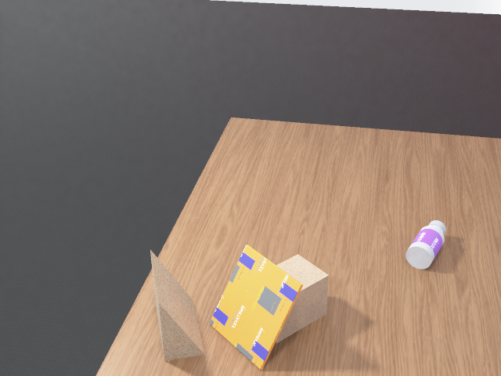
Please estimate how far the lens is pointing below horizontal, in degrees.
about 31°

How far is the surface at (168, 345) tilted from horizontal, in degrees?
about 90°

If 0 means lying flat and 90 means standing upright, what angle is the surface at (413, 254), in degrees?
about 90°

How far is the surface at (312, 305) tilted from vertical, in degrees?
about 0°

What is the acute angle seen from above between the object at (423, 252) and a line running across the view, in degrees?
about 59°

